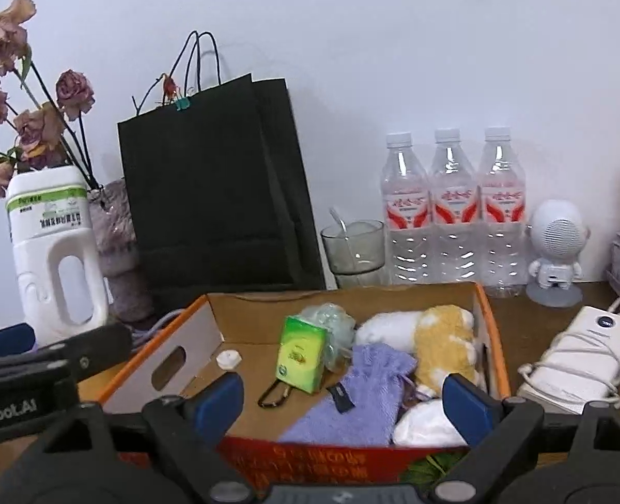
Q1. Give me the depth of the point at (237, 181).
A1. 18.1 in

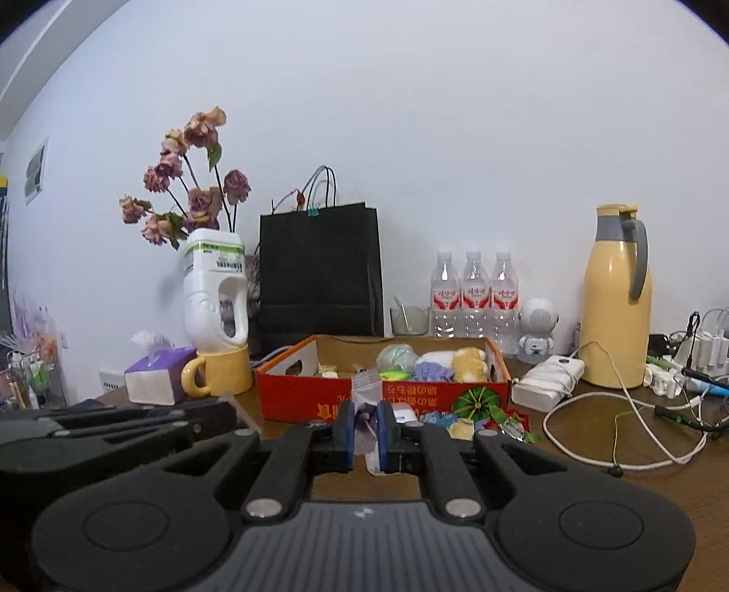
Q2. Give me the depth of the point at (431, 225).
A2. 27.6 in

